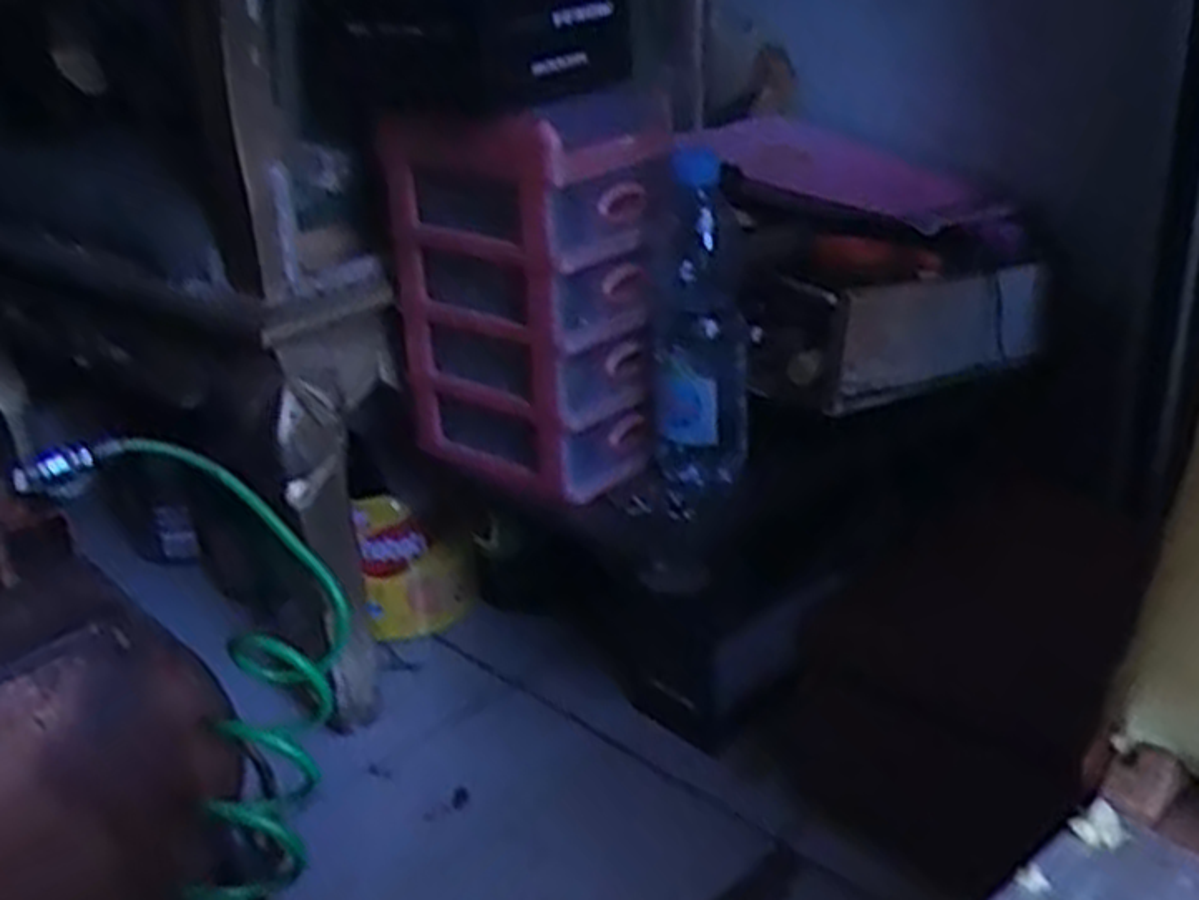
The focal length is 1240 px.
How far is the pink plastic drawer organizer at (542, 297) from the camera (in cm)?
92.2
